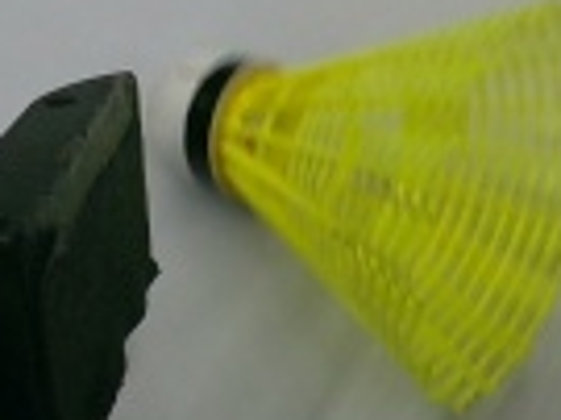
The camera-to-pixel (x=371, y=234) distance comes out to six inches.
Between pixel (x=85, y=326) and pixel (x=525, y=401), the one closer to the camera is pixel (x=85, y=326).
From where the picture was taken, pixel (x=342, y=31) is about eight inches away.
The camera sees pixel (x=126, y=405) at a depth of seven inches.
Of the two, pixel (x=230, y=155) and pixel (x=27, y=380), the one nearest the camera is pixel (x=27, y=380).
